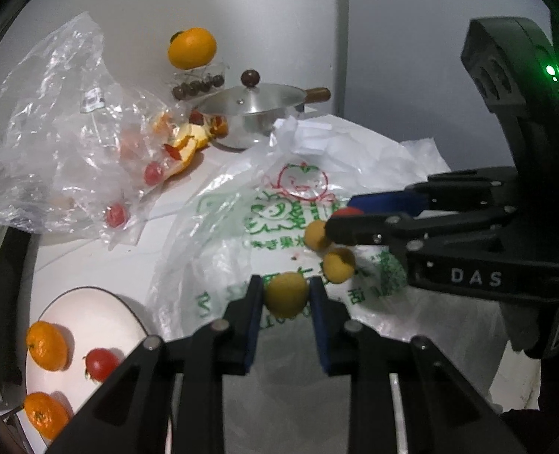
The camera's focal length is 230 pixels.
Question: What's the camera's distance to pixel x=322, y=263, in centimetres?
Answer: 18.3 centimeters.

Question: please estimate depth for pixel x=379, y=69
I need it in centimetres.
Answer: 39.4 centimeters.

Question: Estimate the distance from the camera to pixel x=273, y=104. I need it in centimetres.
Answer: 28.2 centimeters.

Question: which is deeper pixel x=406, y=216 or pixel x=205, y=233
Answer: Pixel x=205, y=233.

Question: What's the distance from my viewpoint to pixel x=447, y=347, in centimetres?
Answer: 11.5 centimeters.

Question: Measure pixel x=406, y=216 to pixel x=322, y=263, straight line. I need it in centimetres.
Answer: 9.0 centimeters.

